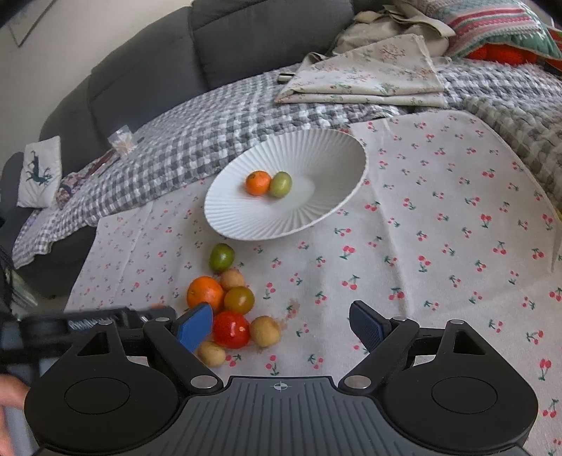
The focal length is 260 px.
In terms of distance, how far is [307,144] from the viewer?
1.203 feet

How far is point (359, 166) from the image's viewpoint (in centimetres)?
28.0

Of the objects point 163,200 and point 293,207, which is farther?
point 163,200

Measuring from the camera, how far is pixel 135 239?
0.436 metres

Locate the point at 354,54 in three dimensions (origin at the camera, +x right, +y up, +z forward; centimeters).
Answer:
(16.1, 41.6, 45.4)

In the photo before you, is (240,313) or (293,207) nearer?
(240,313)

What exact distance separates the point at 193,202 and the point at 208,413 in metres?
0.416

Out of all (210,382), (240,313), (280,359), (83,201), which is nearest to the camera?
(210,382)

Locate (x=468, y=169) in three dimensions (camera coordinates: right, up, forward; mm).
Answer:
(223, 88, 247)

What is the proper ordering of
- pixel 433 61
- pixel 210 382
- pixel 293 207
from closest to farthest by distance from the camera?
1. pixel 210 382
2. pixel 293 207
3. pixel 433 61

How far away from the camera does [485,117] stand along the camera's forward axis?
0.860 feet

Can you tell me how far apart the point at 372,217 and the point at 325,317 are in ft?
0.404

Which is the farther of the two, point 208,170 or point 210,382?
point 208,170

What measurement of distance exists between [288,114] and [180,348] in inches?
17.08

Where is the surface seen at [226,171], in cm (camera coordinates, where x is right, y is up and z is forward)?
(-8.3, 10.6, 37.7)

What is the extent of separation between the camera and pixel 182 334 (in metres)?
0.093

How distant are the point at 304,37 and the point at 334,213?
0.698 metres

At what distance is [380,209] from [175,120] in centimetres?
67.3

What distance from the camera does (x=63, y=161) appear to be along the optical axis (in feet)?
3.097

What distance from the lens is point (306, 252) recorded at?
27.6 cm

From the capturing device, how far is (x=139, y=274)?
367mm

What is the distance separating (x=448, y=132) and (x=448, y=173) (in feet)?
0.287

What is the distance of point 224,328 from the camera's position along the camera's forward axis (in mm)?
221
